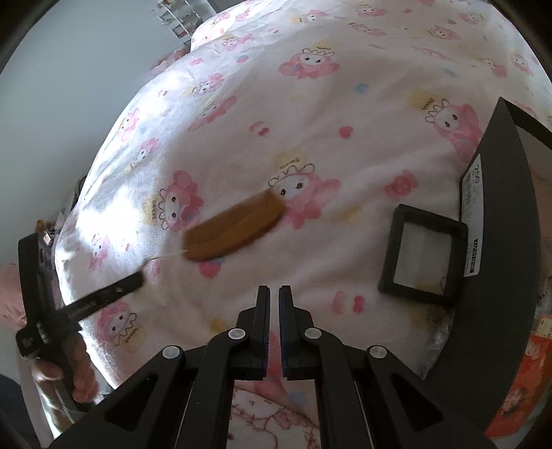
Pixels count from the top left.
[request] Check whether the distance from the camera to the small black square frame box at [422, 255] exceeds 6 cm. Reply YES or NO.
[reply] YES
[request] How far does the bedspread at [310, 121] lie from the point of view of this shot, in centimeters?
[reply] 21.9 cm
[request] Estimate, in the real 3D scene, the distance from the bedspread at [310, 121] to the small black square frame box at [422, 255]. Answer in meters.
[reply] 0.185 m
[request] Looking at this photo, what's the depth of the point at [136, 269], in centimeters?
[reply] 25.2 cm
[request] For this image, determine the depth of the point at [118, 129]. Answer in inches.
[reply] 14.8 in
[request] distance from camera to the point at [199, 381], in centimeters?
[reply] 5.2 cm
